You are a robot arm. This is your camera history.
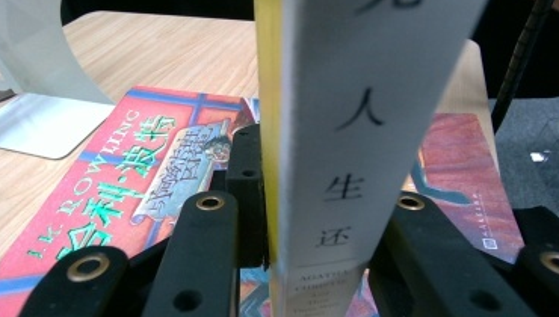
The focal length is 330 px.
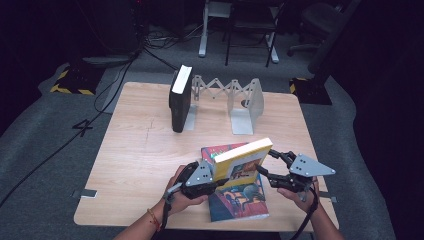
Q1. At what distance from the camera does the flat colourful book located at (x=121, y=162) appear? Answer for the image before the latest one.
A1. Roughly 198 mm from the viewpoint.

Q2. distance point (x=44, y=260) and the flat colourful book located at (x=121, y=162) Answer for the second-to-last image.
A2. Somewhere around 67 mm.

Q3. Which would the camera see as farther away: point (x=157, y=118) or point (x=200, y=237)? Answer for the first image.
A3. Point (x=157, y=118) is deeper.

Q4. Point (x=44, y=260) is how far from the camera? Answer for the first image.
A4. It's roughly 155 mm from the lens.

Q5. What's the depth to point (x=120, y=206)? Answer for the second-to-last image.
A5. About 176 mm.

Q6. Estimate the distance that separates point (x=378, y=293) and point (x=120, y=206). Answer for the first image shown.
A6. I get 148 mm.

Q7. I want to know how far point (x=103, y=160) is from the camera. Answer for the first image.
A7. Point (x=103, y=160) sits about 198 mm away.

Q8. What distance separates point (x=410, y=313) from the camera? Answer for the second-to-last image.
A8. It's roughly 70 mm from the lens.

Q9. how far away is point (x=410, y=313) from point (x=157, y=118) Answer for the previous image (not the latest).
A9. approx 200 mm

